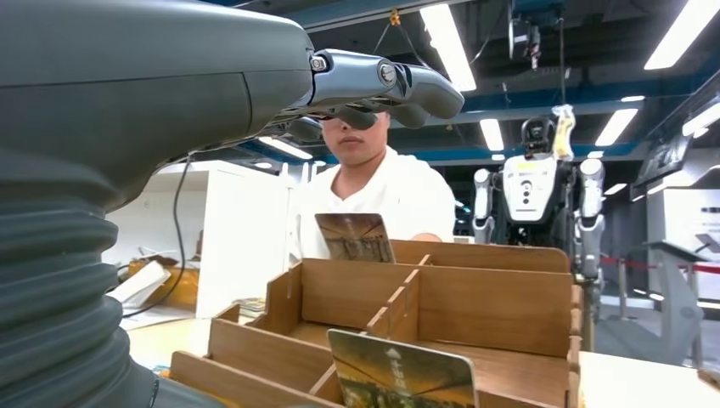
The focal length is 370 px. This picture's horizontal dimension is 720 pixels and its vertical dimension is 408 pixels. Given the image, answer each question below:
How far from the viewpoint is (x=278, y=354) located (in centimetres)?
19.5

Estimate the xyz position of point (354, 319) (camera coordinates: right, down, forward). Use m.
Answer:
(-0.006, 0.085, 0.278)

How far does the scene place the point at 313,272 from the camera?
0.290 meters

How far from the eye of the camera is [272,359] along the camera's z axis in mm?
197

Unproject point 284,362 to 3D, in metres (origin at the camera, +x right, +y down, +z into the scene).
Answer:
(-0.041, 0.082, 0.193)

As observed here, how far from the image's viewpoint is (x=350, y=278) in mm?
278

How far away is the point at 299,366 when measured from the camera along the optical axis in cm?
18.9

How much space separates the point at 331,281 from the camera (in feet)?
0.935

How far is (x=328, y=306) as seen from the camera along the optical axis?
28.7 cm

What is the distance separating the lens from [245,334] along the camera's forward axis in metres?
0.206

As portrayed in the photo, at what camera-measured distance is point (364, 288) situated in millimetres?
274
